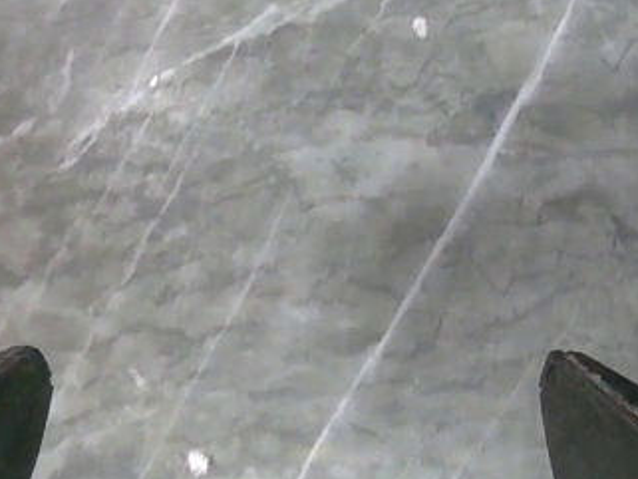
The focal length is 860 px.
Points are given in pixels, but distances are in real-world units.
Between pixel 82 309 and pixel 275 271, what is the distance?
60 millimetres

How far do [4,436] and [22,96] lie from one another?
0.534ft

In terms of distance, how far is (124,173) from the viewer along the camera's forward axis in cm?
25.3

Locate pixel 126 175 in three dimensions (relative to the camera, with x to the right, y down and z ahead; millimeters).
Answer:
(-56, -18, 253)

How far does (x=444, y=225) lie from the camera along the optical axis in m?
0.221

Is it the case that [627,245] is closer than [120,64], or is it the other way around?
[627,245]

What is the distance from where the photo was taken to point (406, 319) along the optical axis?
22.0cm

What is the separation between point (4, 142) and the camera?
10.56 inches

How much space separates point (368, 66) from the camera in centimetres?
23.4

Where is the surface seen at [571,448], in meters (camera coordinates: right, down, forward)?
(0.039, 0.032, 0.133)

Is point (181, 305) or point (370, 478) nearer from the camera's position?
point (370, 478)

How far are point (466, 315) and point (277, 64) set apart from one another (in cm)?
8.8

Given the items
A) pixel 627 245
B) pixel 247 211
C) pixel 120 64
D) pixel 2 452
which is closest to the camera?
pixel 2 452

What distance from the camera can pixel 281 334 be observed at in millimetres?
230

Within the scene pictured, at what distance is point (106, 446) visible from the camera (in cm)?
24.1

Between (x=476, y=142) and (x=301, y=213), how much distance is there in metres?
0.050

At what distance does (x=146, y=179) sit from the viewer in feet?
0.822

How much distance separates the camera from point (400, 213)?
225 millimetres

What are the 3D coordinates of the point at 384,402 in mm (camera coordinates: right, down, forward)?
(17, 42, 219)

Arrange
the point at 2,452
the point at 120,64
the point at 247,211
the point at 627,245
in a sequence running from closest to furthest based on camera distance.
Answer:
1. the point at 2,452
2. the point at 627,245
3. the point at 247,211
4. the point at 120,64

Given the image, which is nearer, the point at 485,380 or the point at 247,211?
the point at 485,380

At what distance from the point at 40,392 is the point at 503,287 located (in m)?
0.115

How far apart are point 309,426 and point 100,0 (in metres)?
0.143
